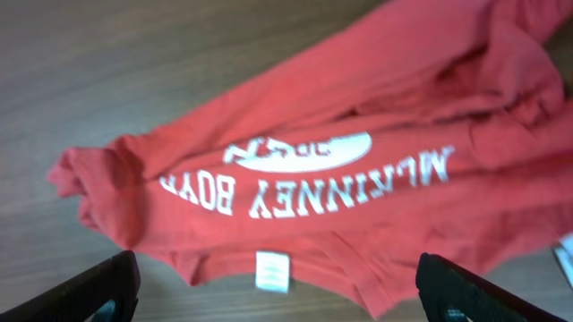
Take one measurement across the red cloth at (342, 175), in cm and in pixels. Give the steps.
Actual size ≈ 43.7 cm
Edges: (150, 255), (561, 85)
Apparent size = √((561 − 150)² + (255 − 85)²) = 445 px
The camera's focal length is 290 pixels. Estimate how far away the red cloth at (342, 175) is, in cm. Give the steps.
Depth = focal length × actual size / apparent size = 290 × 43.7 / 445 = 28.5 cm
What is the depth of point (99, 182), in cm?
30.7
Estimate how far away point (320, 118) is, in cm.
29.9
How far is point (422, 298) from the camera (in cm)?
9.3
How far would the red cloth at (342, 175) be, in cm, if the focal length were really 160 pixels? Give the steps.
Depth = focal length × actual size / apparent size = 160 × 43.7 / 445 = 15.7 cm
